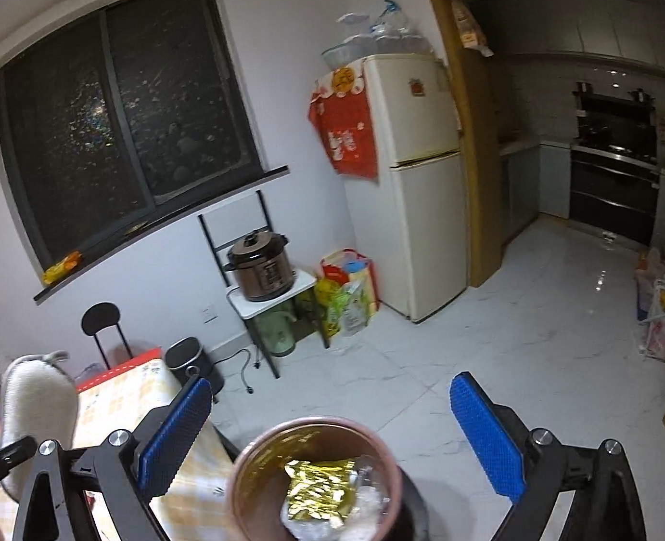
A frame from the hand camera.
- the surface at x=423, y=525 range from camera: 41.5 cm
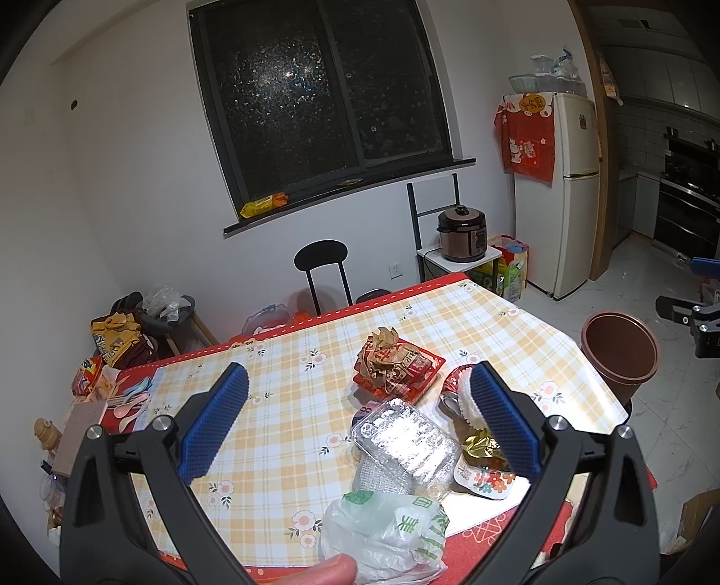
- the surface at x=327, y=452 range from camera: 43.5 cm
